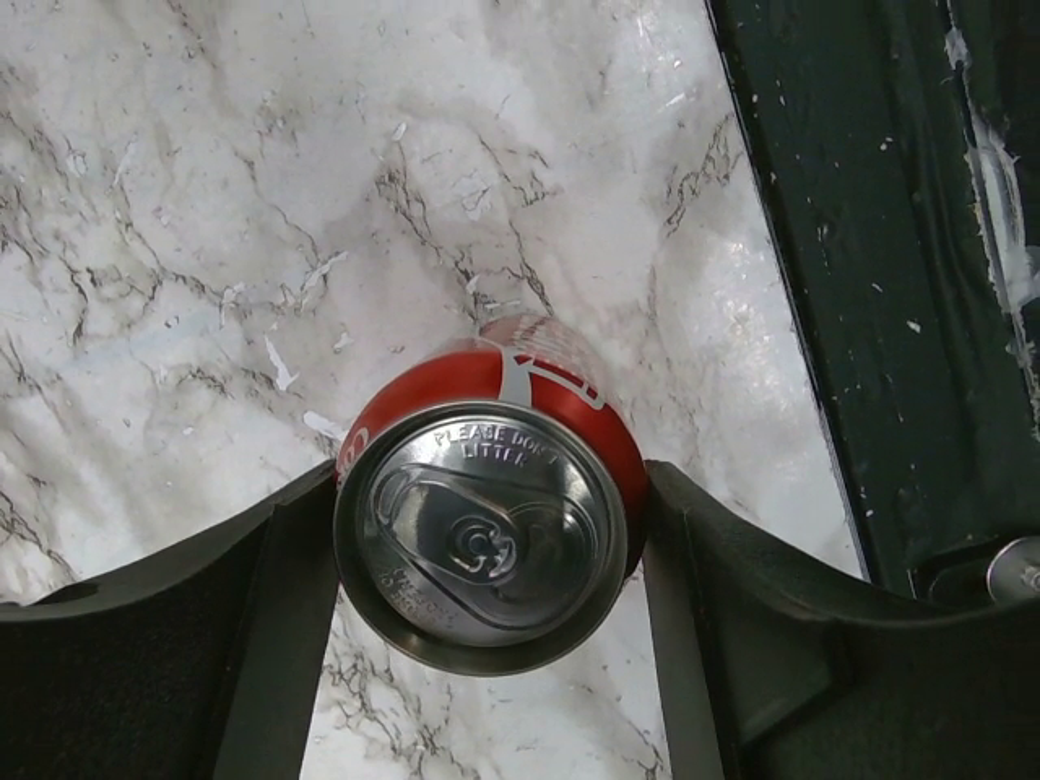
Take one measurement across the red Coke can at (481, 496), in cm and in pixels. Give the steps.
Actual size: about 6.2 cm
Edge pixels: (425, 360), (550, 660)
Size in the image = sqrt((550 - 425)^2 + (660 - 360)^2) = 325 px
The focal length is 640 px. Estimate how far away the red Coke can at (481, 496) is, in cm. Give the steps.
Depth = focal length * actual size / size in the image = 640 * 6.2 / 325 = 12.2 cm
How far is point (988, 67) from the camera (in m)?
0.193
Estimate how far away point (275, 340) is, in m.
0.228
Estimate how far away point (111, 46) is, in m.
0.210
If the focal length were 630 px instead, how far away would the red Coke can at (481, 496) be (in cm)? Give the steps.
Depth = focal length * actual size / size in the image = 630 * 6.2 / 325 = 12.0 cm
